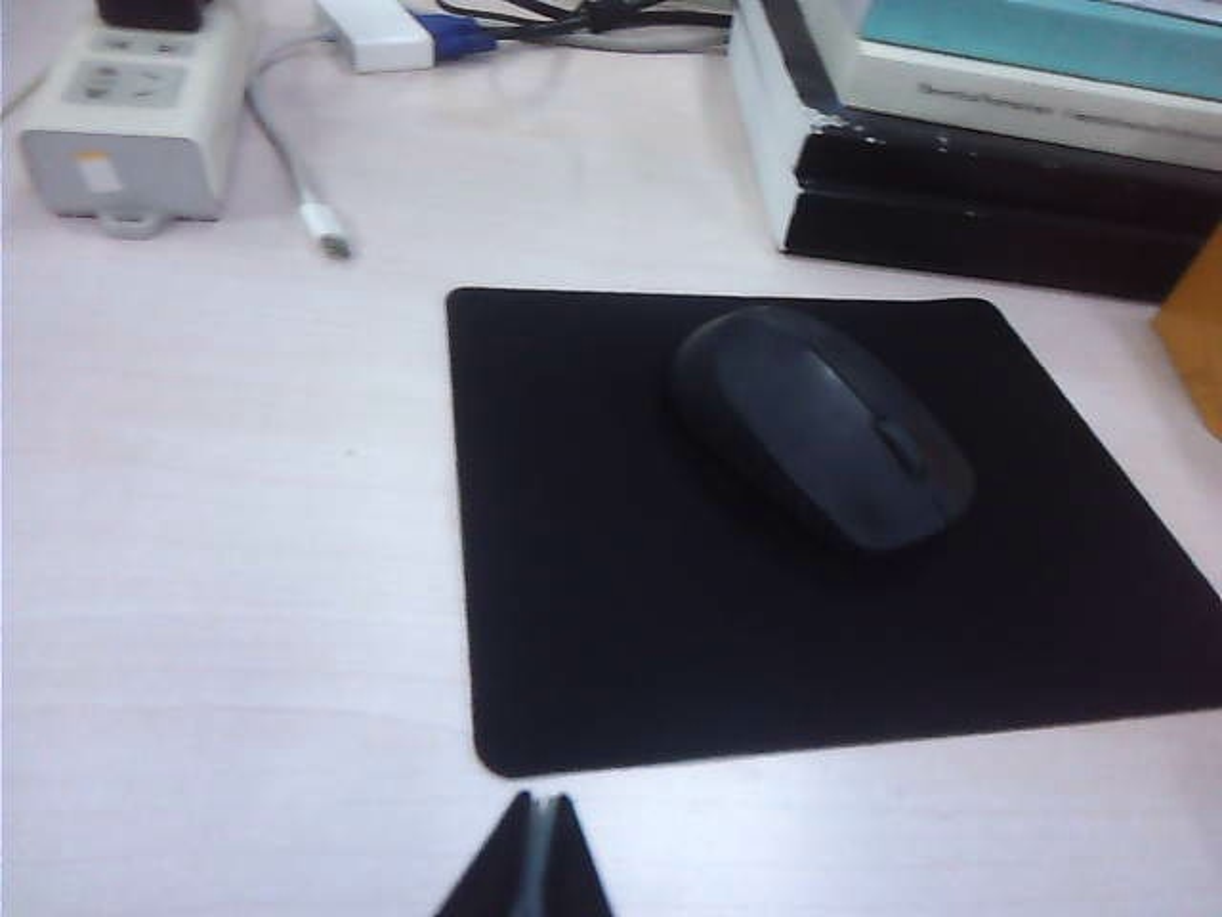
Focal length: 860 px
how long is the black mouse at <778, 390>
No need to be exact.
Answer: ~9 cm.
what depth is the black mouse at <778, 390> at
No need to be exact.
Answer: ~24 cm.
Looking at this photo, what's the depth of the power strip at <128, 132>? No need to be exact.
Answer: ~28 cm.
